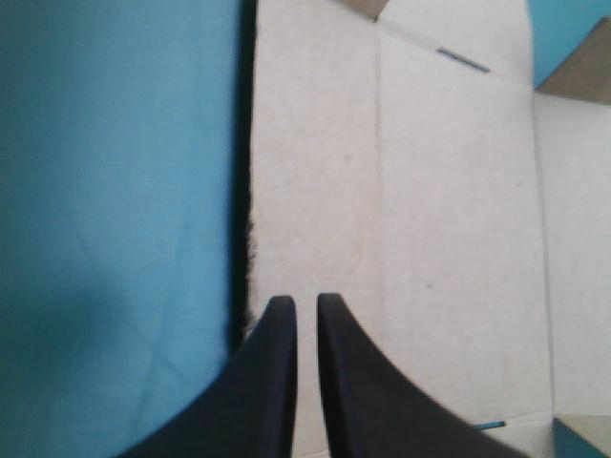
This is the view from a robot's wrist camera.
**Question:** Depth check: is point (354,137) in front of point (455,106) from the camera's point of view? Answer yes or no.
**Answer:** yes

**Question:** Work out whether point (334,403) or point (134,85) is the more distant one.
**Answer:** Point (134,85) is more distant.

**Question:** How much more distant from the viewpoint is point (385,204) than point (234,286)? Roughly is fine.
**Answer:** Around 7 centimetres deeper.

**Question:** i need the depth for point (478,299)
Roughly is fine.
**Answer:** 37 centimetres, roughly.

